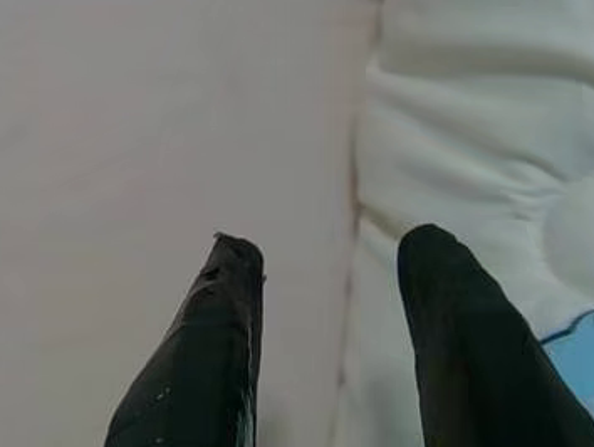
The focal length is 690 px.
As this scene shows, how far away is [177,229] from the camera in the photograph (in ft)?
0.889

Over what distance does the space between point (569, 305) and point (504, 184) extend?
38 millimetres

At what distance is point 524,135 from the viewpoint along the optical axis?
19.3 centimetres

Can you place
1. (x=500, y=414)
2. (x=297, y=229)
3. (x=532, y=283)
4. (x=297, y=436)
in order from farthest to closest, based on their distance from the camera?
(x=297, y=229) → (x=297, y=436) → (x=532, y=283) → (x=500, y=414)

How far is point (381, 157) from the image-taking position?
240 mm

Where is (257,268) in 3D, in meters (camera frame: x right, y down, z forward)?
(-0.006, 0.007, 0.103)

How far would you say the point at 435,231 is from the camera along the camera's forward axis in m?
0.106

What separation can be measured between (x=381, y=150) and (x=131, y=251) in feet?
0.344

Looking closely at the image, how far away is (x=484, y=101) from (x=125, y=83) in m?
0.186

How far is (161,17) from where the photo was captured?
349mm

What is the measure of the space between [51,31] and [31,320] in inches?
6.90

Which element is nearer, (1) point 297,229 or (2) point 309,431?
(2) point 309,431

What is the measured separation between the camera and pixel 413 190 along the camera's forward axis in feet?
0.731

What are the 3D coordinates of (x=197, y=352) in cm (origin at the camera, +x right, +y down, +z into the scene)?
(-1.1, 1.4, 7.6)

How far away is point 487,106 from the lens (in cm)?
20.2

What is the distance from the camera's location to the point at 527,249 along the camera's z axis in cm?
18.7

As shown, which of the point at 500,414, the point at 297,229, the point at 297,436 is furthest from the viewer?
the point at 297,229

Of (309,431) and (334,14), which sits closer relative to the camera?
(309,431)

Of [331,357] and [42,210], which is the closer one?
[331,357]

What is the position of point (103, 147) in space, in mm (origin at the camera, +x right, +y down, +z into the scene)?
(-87, -34, 301)

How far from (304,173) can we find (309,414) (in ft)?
0.319

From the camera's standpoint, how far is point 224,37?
33.2 cm

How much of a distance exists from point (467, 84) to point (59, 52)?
226 mm
